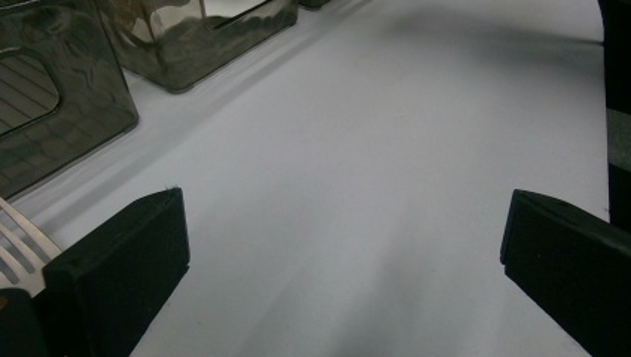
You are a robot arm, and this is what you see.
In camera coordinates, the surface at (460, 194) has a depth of 18.6 centimeters.
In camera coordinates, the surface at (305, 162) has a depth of 19.1 centimeters.
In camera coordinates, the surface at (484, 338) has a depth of 13.6 centimeters.
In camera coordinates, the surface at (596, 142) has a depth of 22.7 centimeters.
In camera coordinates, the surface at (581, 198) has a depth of 19.2 centimeters.
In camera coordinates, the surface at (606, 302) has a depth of 6.1 centimeters.
